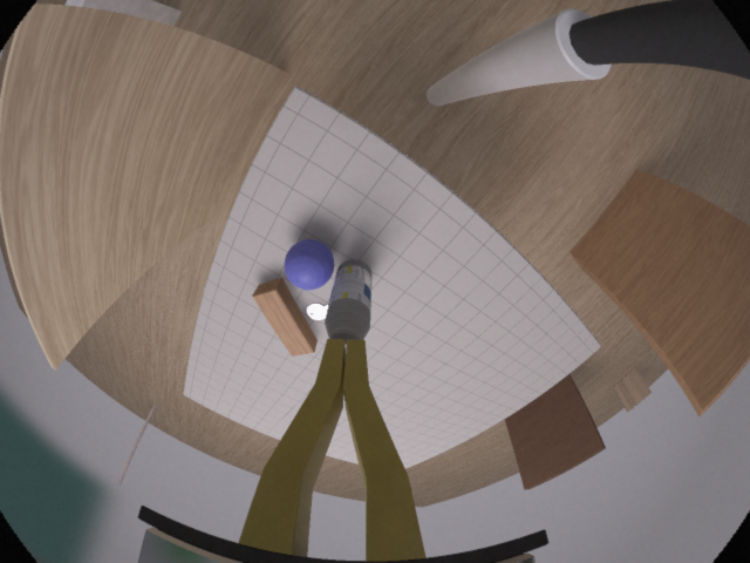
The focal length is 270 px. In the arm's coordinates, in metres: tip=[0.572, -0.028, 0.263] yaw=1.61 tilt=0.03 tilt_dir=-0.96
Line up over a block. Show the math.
Block: at (285, 317)
Going straight down, the gripper lands at: (364, 219)
Gap right in the picture ≈ -0.100 m
Gap up in the picture ≈ -0.124 m
Picture right, in the arm's axes = (cos(yaw), sin(yaw)) = (cos(1.61), sin(1.61)) = (-0.039, 0.999)
Picture up, in the arm's axes = (-sin(yaw), cos(yaw)) = (-0.999, -0.039)
Move = gap right · picture right + gap up · picture up = -0.100 · (-0.039, 0.999) + (-0.124) · (-0.999, -0.039) = (0.128, -0.095) m
New position = tip + move = (0.572, -0.028) + (0.128, -0.095) = (0.700, -0.123) m
Length of the move = √(0.128² + (-0.095)²) = 0.159 m
Already lined up (within 0.02 m)? 0.159 ≥ 0.02, so no
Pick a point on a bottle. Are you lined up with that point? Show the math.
Bottle: at (349, 302)
Going straight down, the gripper lands at: (364, 219)
Gap right in the picture ≈ -0.009 m
Gap up in the picture ≈ -0.052 m
Picture right, in the arm's axes = (cos(yaw), sin(yaw)) = (cos(1.61), sin(1.61)) = (-0.039, 0.999)
Picture up, in the arm's axes = (-sin(yaw), cos(yaw)) = (-0.999, -0.039)
Move = gap right · picture right + gap up · picture up = -0.009 · (-0.039, 0.999) + (-0.052) · (-0.999, -0.039) = (0.052, -0.007) m
New position = tip + move = (0.572, -0.028) + (0.052, -0.007) = (0.624, -0.035) m
Length of the move = √(0.052² + (-0.007)²) = 0.052 m
Lined up (within 0.02 m)? 0.052 ≥ 0.02, so no
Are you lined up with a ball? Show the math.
Ball: at (308, 264)
Going straight down, the gripper lands at: (364, 219)
Gap right in the picture ≈ -0.053 m
Gap up in the picture ≈ -0.031 m
Picture right, in the arm's axes = (cos(yaw), sin(yaw)) = (cos(1.61), sin(1.61)) = (-0.039, 0.999)
Picture up, in the arm's axes = (-sin(yaw), cos(yaw)) = (-0.999, -0.039)
Move = gap right · picture right + gap up · picture up = -0.053 · (-0.039, 0.999) + (-0.031) · (-0.999, -0.039) = (0.033, -0.052) m
New position = tip + move = (0.572, -0.028) + (0.033, -0.052) = (0.605, -0.080) m
Length of the move = √(0.033² + (-0.052)²) = 0.062 m
Lined up (within 0.02 m)? 0.062 ≥ 0.02, so no
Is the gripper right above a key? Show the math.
Key: at (316, 311)
Going straight down, the gripper lands at: (364, 219)
Gap right in the picture ≈ -0.063 m
Gap up in the picture ≈ -0.133 m
Picture right, in the arm's axes = (cos(yaw), sin(yaw)) = (cos(1.61), sin(1.61)) = (-0.039, 0.999)
Picture up, in the arm's axes = (-sin(yaw), cos(yaw)) = (-0.999, -0.039)
Move = gap right · picture right + gap up · picture up = -0.063 · (-0.039, 0.999) + (-0.133) · (-0.999, -0.039) = (0.135, -0.058) m
New position = tip + move = (0.572, -0.028) + (0.135, -0.058) = (0.707, -0.086) m
Length of the move = √(0.135² + (-0.058)²) = 0.147 m
Lined up (within 0.02 m)? 0.147 ≥ 0.02, so no
